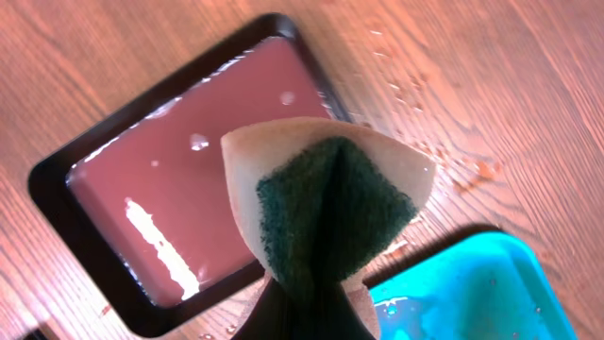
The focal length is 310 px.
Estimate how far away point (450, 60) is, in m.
0.28
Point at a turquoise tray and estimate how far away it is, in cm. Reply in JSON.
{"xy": [475, 294], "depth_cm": 31.1}
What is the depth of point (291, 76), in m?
0.28
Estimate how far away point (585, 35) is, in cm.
28.2
